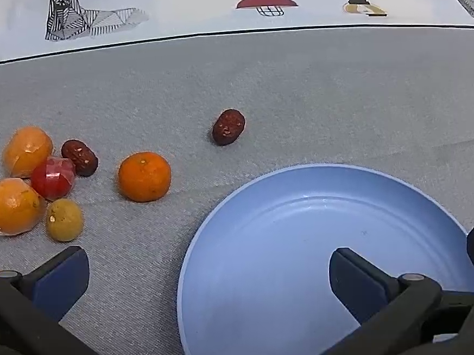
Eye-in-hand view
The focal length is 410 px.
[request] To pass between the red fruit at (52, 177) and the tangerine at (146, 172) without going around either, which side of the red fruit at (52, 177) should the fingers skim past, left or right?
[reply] right
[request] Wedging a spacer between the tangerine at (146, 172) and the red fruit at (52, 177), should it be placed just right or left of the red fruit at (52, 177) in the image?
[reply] right
